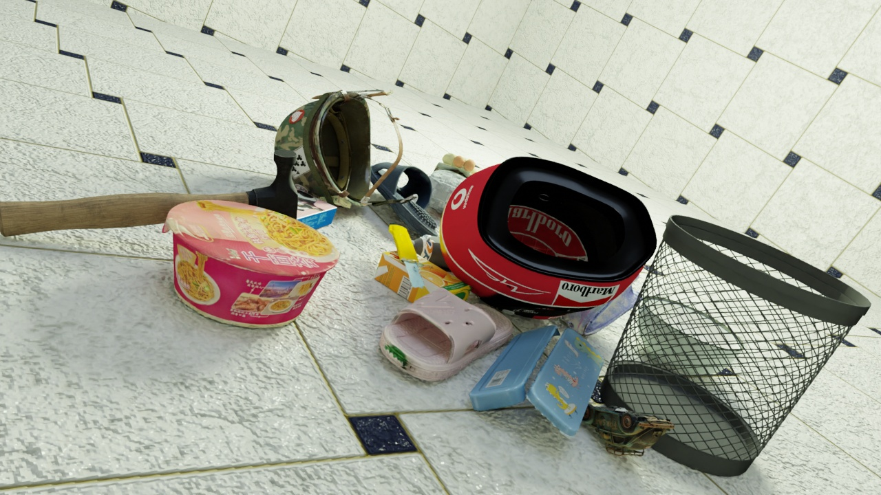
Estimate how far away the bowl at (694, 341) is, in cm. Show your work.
Edge pixels: (637, 318), (741, 349)
True size: about 16.3 cm
Size in pixels = sqrt((741 - 637)^2 + (349 - 318)^2) = 109 px
Focal length: about 630 px
Distance = focal length * true size / size in pixels = 630 * 16.3 / 109 = 94.2 cm
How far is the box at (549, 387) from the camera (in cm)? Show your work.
Edge pixels: (471, 391), (581, 421)
True size: about 12.8 cm
Size in pixels = sqrt((581 - 471)^2 + (421 - 391)^2) = 114 px
Distance = focal length * true size / size in pixels = 630 * 12.8 / 114 = 70.7 cm
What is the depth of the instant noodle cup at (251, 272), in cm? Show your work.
Edge pixels: (172, 262), (337, 262)
True size: about 17.7 cm
Size in pixels = 337 - 172 = 165 px
Distance = focal length * true size / size in pixels = 630 * 17.7 / 165 = 67.6 cm
